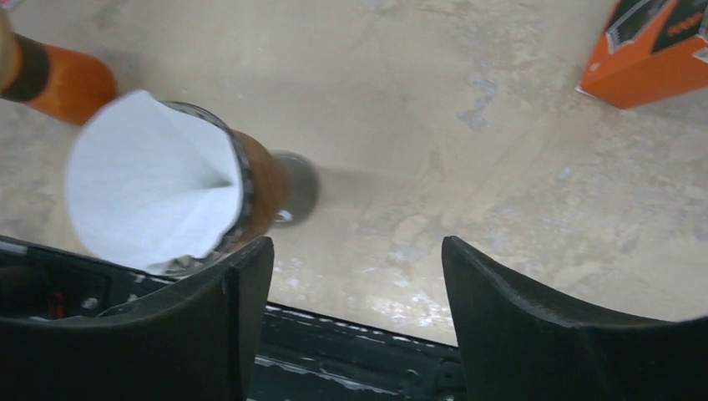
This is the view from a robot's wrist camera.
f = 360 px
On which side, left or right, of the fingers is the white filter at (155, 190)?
left
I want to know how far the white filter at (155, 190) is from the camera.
10.2 in
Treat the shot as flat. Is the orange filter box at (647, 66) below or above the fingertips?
above
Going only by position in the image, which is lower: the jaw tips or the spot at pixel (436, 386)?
the spot at pixel (436, 386)
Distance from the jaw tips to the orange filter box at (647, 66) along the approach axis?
7.3 in
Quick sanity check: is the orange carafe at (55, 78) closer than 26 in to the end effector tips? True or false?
true
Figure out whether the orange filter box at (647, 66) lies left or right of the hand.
right
